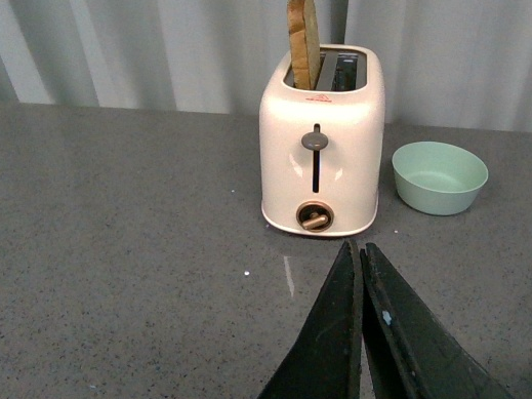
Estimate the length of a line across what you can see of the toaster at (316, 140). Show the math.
Actual size: about 12.0 cm
Edge pixels: (259, 140), (381, 140)
Apparent size = 381 - 259 = 122 px
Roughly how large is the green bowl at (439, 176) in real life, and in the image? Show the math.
Actual size: about 11.3 cm
Edge pixels: (395, 178), (487, 178)
Apparent size = 487 - 395 = 92 px
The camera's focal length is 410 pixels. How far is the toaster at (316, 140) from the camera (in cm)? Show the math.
Depth = focal length * actual size / apparent size = 410 * 12.0 / 122 = 40.3 cm
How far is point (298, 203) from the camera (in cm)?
42.2
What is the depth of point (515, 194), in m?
0.55
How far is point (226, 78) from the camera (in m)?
0.71
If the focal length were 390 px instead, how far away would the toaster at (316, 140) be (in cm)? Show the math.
Depth = focal length * actual size / apparent size = 390 * 12.0 / 122 = 38.4 cm
